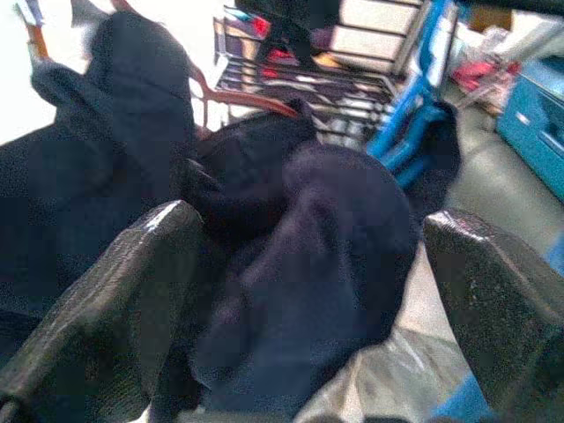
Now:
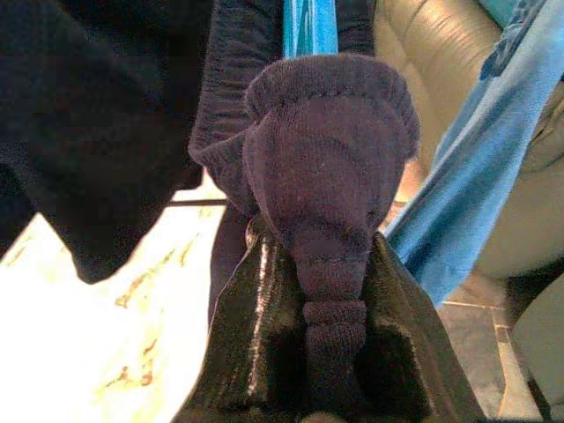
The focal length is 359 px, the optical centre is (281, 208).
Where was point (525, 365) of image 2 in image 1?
out of view
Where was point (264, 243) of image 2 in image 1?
moved
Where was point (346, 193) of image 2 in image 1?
moved
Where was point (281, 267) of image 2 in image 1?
moved
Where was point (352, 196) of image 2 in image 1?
moved
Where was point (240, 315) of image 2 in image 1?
on the gripper
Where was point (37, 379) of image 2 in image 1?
out of view
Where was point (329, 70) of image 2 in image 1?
moved
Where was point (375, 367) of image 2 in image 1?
on the gripper
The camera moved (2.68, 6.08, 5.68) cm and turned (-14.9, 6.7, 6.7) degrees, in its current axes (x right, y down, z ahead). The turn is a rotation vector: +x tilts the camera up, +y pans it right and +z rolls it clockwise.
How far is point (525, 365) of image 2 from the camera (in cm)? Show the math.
Same point in image 1: out of view, so can't triangulate
Depth by eye ≈ 83.4 cm
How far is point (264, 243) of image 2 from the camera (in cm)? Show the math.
Same point in image 1: it moved, so can't triangulate
Depth by eye ≈ 6.8 cm
